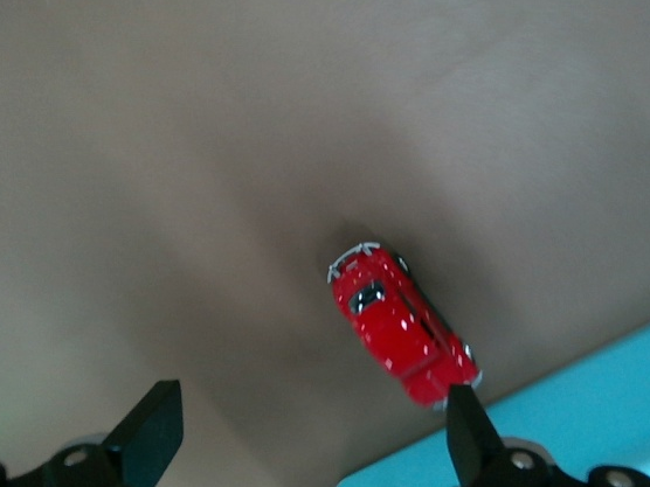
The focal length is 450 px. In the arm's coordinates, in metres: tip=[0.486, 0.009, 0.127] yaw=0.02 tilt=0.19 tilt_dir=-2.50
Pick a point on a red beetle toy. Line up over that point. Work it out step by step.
Red beetle toy: at (384, 304)
Spot straight below the gripper: (353, 297)
Error right in the picture ≈ 0.017 m
Error up in the picture ≈ -0.001 m
Picture right, in the arm's axes = (cos(yaw), sin(yaw)) = (cos(0.02), sin(0.02)) = (1.000, 0.020)
Picture up, in the arm's axes = (-sin(yaw), cos(yaw)) = (-0.020, 1.000)
Move = error right × picture right + error up × picture up = 0.017 × (1.000, 0.020) + (-0.001) × (-0.020, 1.000) = (0.017, -0.001) m
Goal = tip + move = (0.486, 0.009) + (0.017, -0.001) = (0.503, 0.008) m
Length of the move = √(0.017² + (-0.001)²) = 0.017 m
Already lined up (within 0.02 m)? 0.017 < 0.02, so yes
